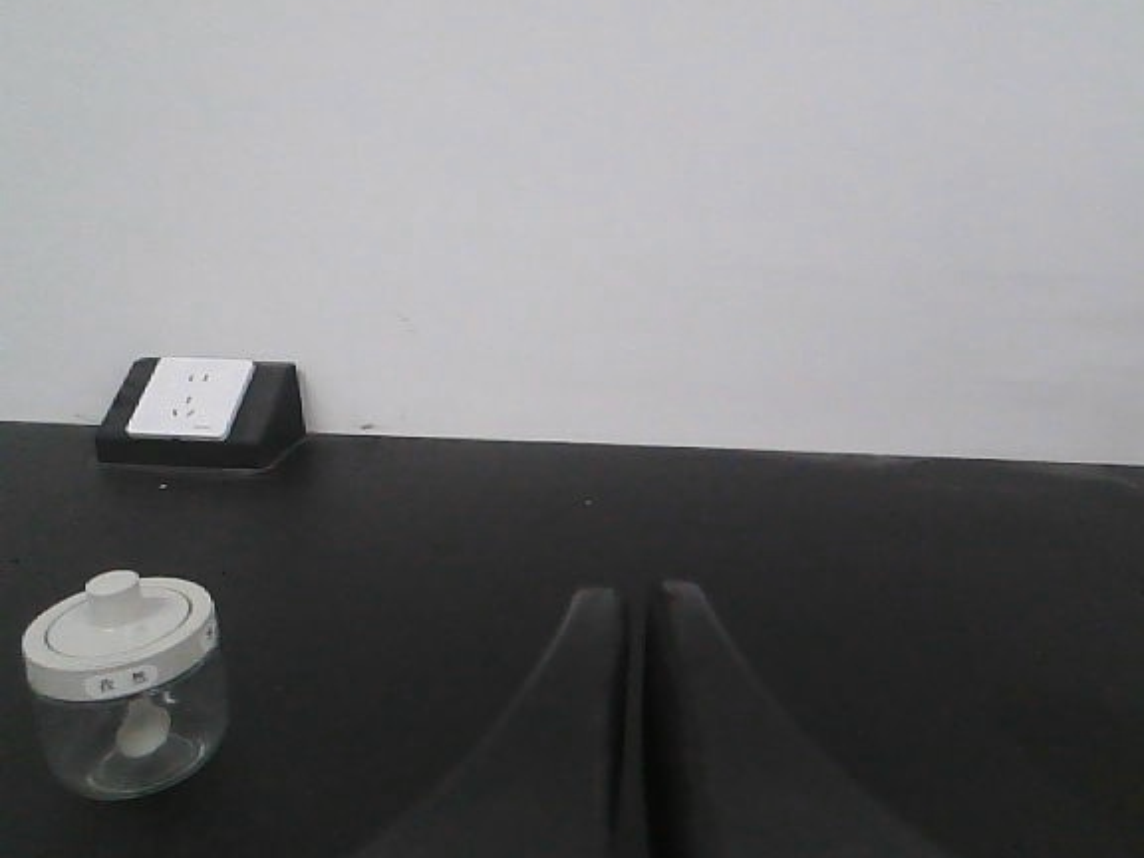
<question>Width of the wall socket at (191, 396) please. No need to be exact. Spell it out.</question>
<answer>three inches</answer>
